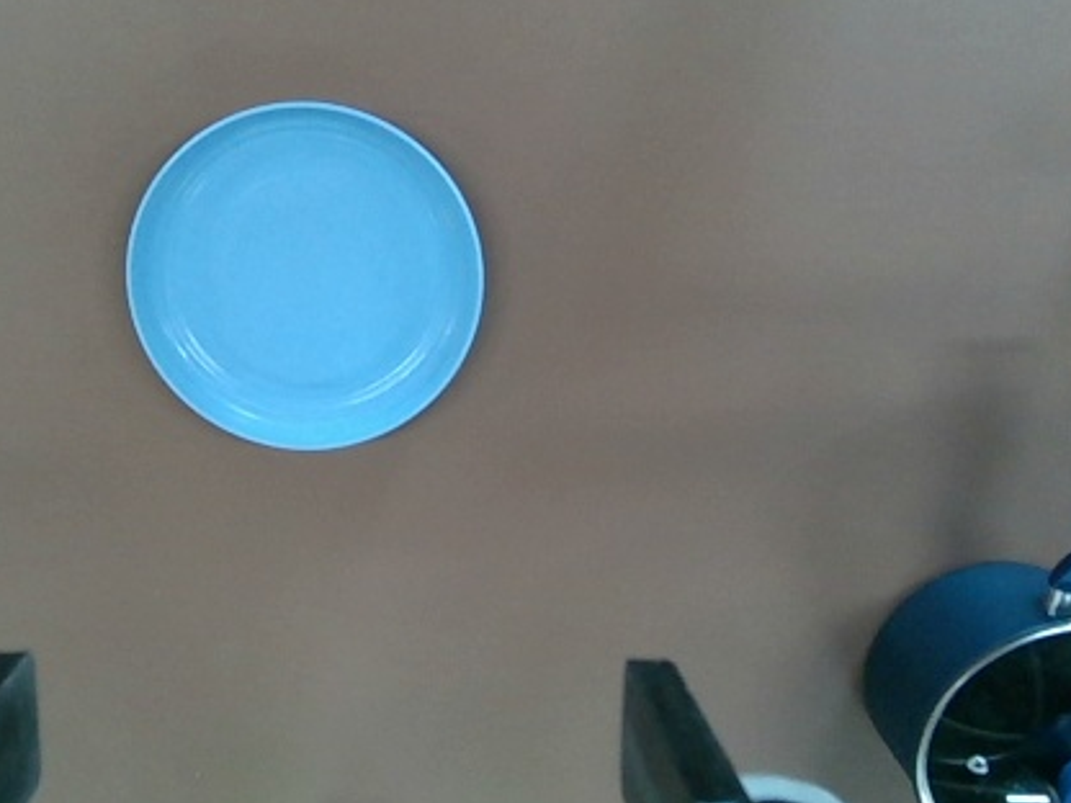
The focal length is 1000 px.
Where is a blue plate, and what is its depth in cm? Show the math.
Pixel: (305, 263)
Edge pixels: (127, 276), (482, 276)
Size in pixels = 482 − 127 = 355 px
Actual size ≈ 20.0 cm
Depth = focal length × actual size / size in pixels = 1000 × 20.0 / 355 = 56.3 cm
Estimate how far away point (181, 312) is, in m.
0.571
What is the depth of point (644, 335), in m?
0.590
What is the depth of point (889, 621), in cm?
63.9
